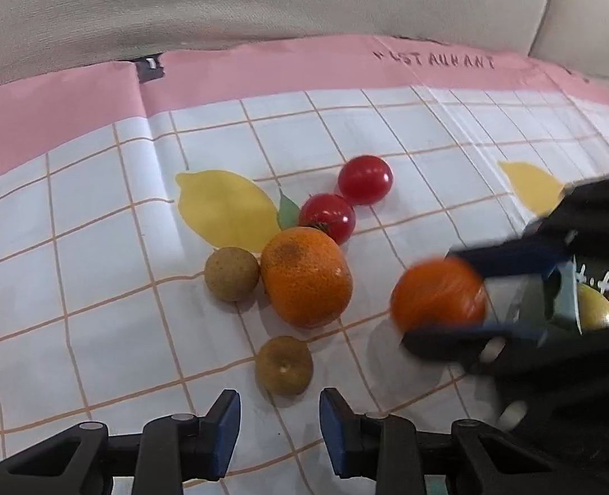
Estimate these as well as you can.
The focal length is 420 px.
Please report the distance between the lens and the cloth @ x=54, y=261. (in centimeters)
About 19.5 centimeters from the camera.
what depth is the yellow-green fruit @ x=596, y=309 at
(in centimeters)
I'd estimate 18.6 centimeters.
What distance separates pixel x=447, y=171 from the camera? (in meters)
Around 0.283 meters.
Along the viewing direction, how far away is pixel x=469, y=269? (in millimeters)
It's about 172 millimeters away.
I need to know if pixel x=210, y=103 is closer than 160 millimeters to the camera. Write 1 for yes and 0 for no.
0
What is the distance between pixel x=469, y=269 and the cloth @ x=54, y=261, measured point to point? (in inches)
approx 8.1 inches
